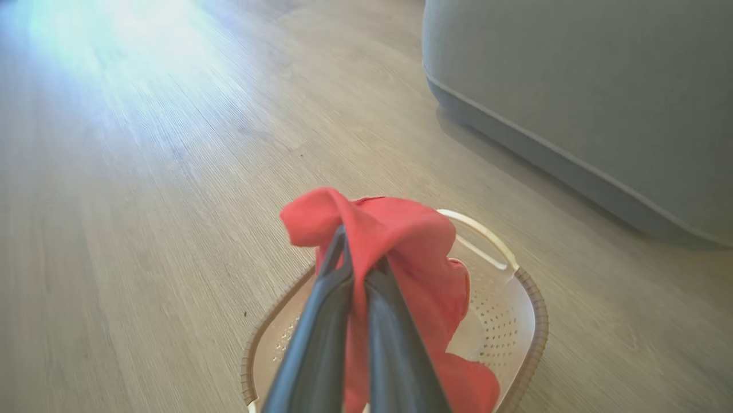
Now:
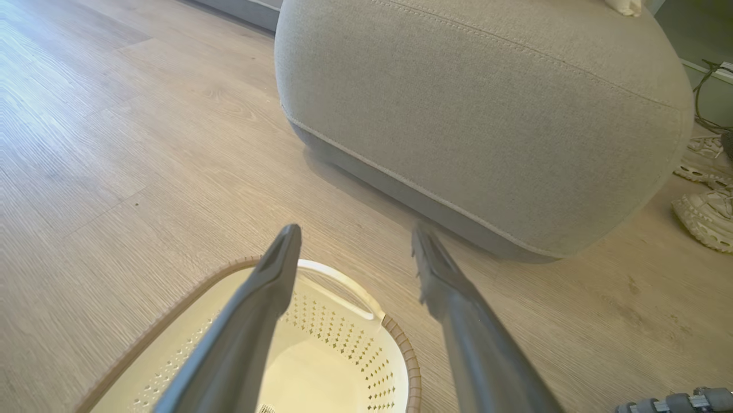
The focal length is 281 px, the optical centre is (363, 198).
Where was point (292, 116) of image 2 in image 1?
[434, 76]
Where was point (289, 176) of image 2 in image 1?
[421, 135]
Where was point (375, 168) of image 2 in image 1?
[515, 131]
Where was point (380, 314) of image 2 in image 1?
[514, 266]
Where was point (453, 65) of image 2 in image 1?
[631, 20]
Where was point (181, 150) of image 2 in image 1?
[331, 110]
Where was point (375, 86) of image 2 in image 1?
[530, 45]
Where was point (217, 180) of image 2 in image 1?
[360, 138]
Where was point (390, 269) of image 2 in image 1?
[517, 233]
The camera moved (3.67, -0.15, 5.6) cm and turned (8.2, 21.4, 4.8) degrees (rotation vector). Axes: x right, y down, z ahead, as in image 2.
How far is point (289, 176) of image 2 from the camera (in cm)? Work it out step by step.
In image 1: (421, 135)
Lens distortion: small
Without the rotation = (421, 135) rotated by (-8.2, -21.4, -4.8) degrees = (311, 177)
Shift in x = 311 - 289 = 22 px
Pixels from centre = 311 - 363 = -52 px
Depth = (focal length * move right - pixels from centre * move ahead) / shift = (281 * 3.67 - (-52) * 5.6) / 22 = (1031.27 - (-291.2)) / 22 = 1322.47 / 22 = 60.1 cm
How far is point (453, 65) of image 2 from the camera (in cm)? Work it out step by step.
In image 1: (631, 20)
Lens distortion: too large to triangulate
Depth by eye ≈ 32.6 cm
